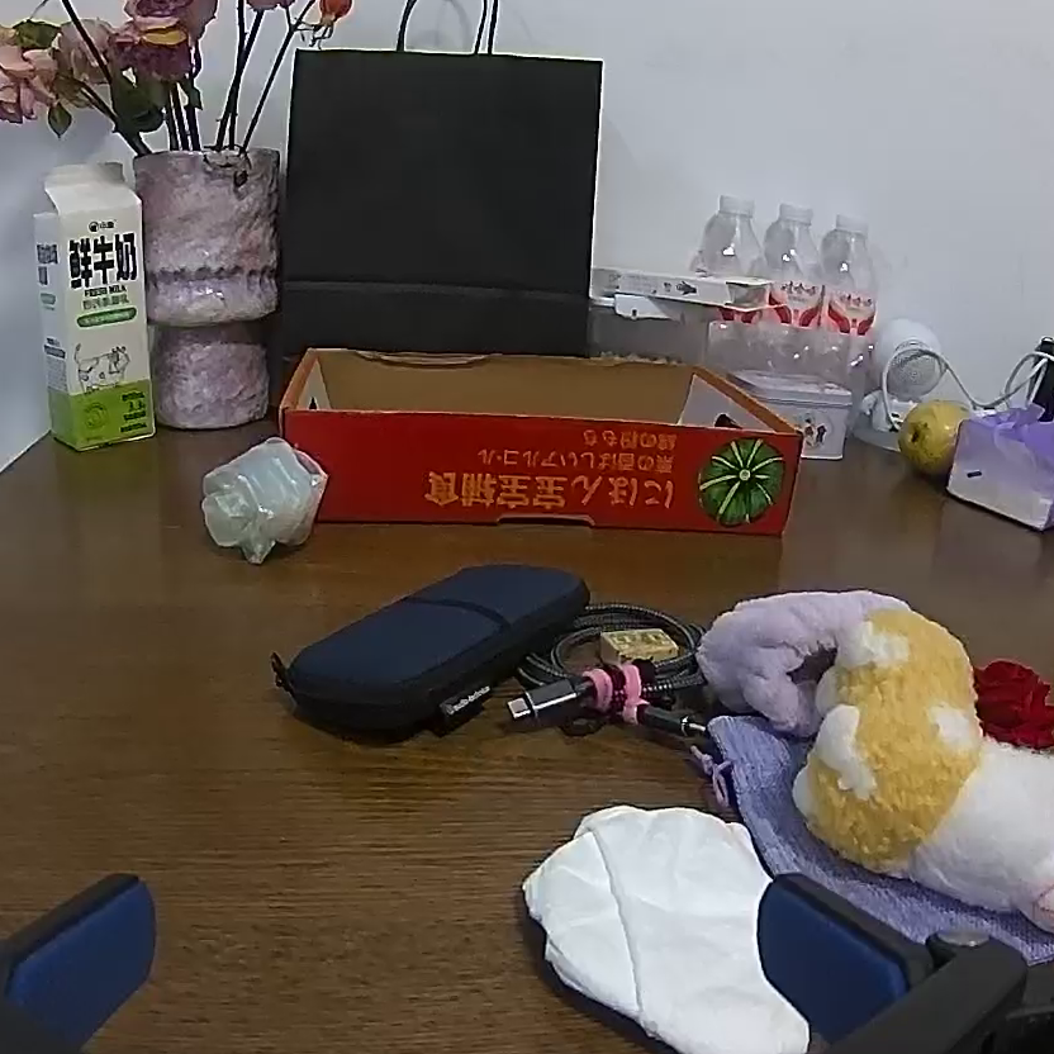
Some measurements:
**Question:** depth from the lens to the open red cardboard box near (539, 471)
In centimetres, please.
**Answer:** 56.2 centimetres, roughly.

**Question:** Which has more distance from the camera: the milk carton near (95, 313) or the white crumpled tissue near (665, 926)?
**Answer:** The milk carton is farther.

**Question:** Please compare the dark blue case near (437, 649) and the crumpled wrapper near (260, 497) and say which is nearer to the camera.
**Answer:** The dark blue case is the nearer one.

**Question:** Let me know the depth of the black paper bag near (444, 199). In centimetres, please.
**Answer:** Roughly 69.8 centimetres from the viewpoint.

